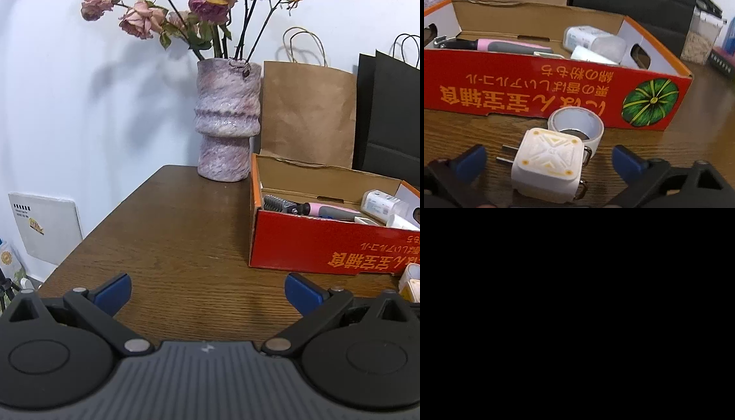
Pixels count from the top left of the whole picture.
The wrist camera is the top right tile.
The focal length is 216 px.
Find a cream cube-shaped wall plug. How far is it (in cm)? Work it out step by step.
Position in the image: (548, 170)
Edges: (515, 157), (581, 173)
Span in pixels = √((581 - 515)² + (173 - 157)²) = 68 px
Real span ≈ 4.3 cm
Depth = focal length · real span / span in pixels = 216 · 4.3 / 68 = 13.7 cm
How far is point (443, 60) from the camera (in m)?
0.161
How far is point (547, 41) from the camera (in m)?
0.383
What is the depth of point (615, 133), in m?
0.206
